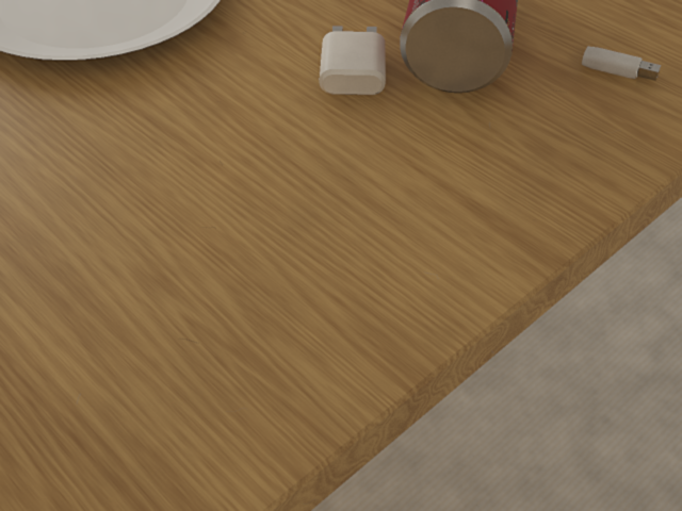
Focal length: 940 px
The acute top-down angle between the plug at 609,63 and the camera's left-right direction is 25°.
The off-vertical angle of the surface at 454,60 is 0°.
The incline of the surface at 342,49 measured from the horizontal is 0°.
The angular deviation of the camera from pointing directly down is 44°.
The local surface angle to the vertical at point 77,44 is 86°.
